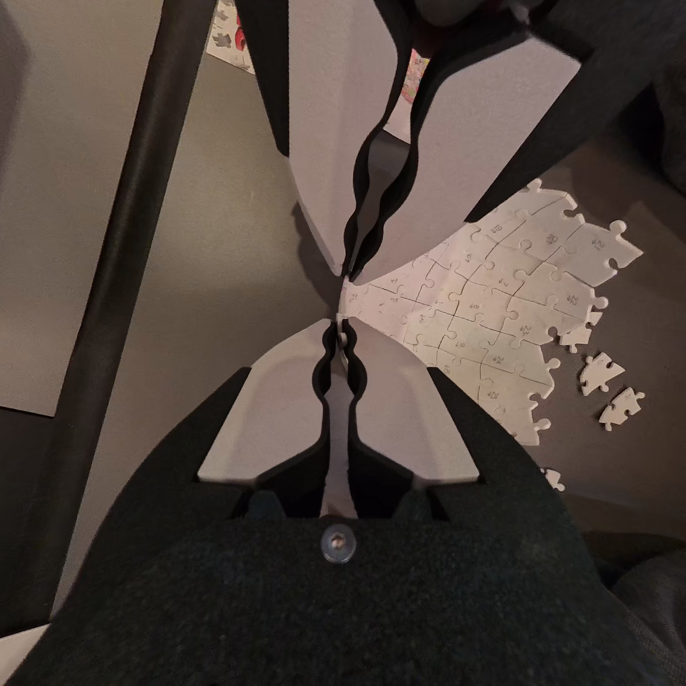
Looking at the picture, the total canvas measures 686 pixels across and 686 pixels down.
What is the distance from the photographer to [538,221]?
14.5 centimetres

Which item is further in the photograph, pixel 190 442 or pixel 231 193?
pixel 231 193

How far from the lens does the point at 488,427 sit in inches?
2.94

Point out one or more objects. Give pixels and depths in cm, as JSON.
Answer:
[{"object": "assembled puzzle sheet", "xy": [493, 319], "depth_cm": 17.9}, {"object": "dark bar", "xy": [122, 237], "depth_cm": 16.2}, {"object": "grey table", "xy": [223, 260], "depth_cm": 17.4}, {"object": "printed paper", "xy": [231, 37], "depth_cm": 16.2}]

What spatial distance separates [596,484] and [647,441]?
6.1 cm

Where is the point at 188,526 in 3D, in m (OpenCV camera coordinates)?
(-0.029, 0.035, 0.055)

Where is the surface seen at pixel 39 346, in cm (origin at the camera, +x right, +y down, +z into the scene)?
(-16.9, 0.2, 16.0)

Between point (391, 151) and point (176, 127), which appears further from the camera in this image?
point (391, 151)

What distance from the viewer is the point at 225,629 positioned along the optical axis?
40mm

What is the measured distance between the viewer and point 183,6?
156 mm

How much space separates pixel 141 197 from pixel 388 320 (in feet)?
0.522

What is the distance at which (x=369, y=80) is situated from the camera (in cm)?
7.0

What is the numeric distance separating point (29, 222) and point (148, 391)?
10.8cm

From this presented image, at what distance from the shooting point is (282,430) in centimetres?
7.4

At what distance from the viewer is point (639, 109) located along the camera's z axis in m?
0.215

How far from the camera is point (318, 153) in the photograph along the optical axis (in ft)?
0.281

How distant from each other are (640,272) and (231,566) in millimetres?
329

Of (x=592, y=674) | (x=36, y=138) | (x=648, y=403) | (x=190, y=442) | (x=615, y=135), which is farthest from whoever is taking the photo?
(x=648, y=403)
